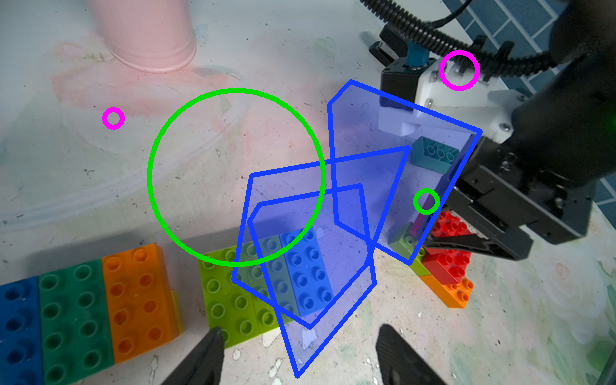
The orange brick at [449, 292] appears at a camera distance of 23.1cm.
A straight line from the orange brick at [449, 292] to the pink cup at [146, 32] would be 39.4cm long.
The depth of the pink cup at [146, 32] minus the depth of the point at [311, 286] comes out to 3.4cm.
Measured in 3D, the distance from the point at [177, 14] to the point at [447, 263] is 35.5cm.
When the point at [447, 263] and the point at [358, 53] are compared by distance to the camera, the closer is the point at [447, 263].
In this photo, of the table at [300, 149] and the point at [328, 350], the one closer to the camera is the point at [328, 350].
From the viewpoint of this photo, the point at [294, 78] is 29.8cm away.
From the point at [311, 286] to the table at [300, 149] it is 15.2cm.
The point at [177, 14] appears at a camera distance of 21.4cm.
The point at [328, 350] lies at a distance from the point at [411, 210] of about 18.5cm.
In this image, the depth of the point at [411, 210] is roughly 27.8cm.
